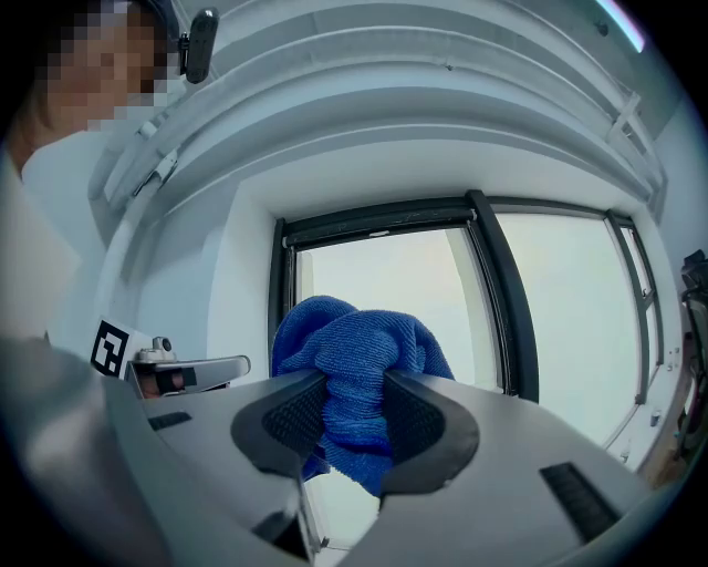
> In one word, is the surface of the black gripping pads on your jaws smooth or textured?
Textured
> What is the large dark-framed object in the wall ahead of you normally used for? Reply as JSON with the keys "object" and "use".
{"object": "window", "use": "letting in daylight and fresh air"}
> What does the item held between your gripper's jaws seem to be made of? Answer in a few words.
Soft, towel-like fabric
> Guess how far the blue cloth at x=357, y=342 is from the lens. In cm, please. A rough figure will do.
~9 centimetres
